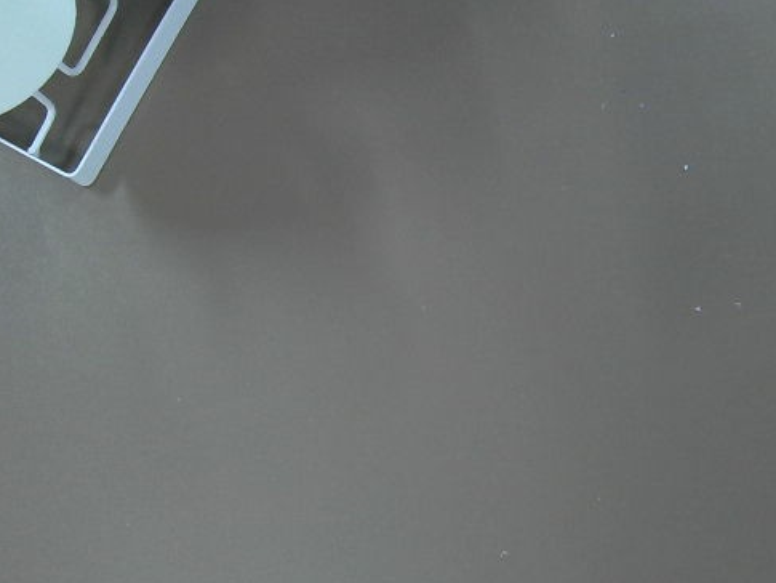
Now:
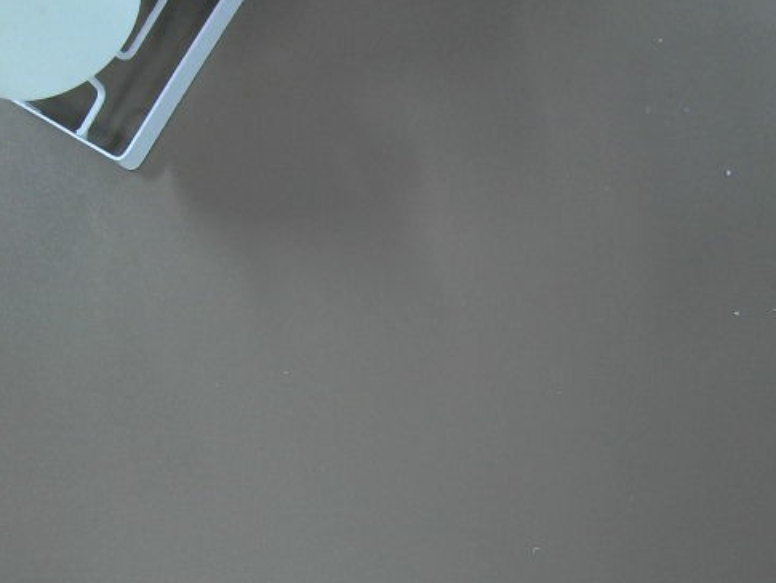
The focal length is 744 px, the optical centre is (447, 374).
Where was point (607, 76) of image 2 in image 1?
[560, 73]
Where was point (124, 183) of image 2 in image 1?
[78, 199]
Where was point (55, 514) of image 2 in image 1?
[22, 534]
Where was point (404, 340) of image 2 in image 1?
[364, 347]
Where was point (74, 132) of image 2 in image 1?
[25, 150]
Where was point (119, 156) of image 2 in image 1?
[71, 172]
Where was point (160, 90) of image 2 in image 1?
[112, 104]
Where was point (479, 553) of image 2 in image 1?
[446, 559]
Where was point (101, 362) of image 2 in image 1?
[63, 380]
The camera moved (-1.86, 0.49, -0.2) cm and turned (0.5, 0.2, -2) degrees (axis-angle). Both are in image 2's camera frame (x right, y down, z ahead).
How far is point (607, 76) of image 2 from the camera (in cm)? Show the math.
Same point in image 1: (560, 73)
Lens distortion: small
Without the rotation = (560, 73) rotated by (-0.5, -0.2, 2) degrees = (567, 85)
Disparity in x = 567 - 607 = -40 px
Pixels from centre = 567 - 447 = 120 px
Depth = (focal length × move right - pixels from centre × move ahead) / disparity = (744 × (-1.86) - 120 × (-0.2)) / (-40) = (-1383.84 - (-24)) / (-40) = -1359.84 / (-40) = 34.0 cm
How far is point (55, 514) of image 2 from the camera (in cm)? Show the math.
Same point in image 1: (22, 534)
Lens distortion: small
Without the rotation = (22, 534) rotated by (-0.5, -0.2, 2) degrees = (12, 526)
Disparity in x = 12 - 55 = -43 px
Pixels from centre = 12 - 447 = -435 px
Depth = (focal length × move right - pixels from centre × move ahead) / disparity = (744 × (-1.86) - (-435) × (-0.2)) / (-43) = (-1383.84 - 87) / (-43) = -1470.84 / (-43) = 34.2 cm
